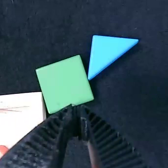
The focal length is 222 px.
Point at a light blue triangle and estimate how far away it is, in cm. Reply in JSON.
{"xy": [106, 51], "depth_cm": 16.8}
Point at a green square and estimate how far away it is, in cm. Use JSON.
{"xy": [64, 83], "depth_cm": 16.7}
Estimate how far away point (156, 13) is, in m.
0.177
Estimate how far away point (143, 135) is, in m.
0.169
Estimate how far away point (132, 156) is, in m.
0.092
